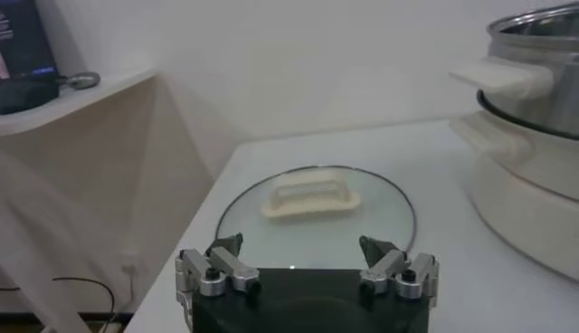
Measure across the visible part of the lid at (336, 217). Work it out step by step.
Actual span ≈ 27.1 cm
Endpoints: (222, 217), (414, 217)
Apparent span = 414 − 222 = 192 px
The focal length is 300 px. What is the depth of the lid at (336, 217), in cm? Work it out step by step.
Depth = focal length × actual span ÷ apparent span = 300 × 27.1 ÷ 192 = 42.3 cm
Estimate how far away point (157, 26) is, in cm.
61.9
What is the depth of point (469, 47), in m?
0.56
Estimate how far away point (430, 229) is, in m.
0.36
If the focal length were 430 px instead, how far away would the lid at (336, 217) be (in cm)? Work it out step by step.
Depth = focal length × actual span ÷ apparent span = 430 × 27.1 ÷ 192 = 60.7 cm
